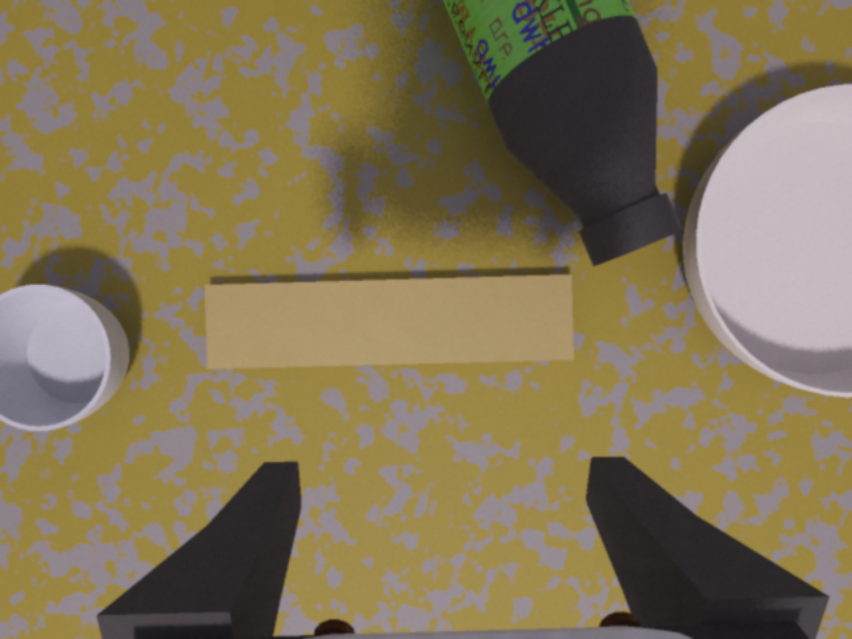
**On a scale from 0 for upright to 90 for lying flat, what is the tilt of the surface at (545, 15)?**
73 deg

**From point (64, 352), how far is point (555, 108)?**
7.9 inches

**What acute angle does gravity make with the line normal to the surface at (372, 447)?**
0 deg

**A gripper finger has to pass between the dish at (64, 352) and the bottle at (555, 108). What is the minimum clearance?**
6.0 inches

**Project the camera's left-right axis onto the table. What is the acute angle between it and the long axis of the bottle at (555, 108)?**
67 deg

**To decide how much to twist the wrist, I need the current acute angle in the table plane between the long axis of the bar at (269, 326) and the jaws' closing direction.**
1 deg

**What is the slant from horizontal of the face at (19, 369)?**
66 deg

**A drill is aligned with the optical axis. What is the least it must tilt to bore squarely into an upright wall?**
89 deg

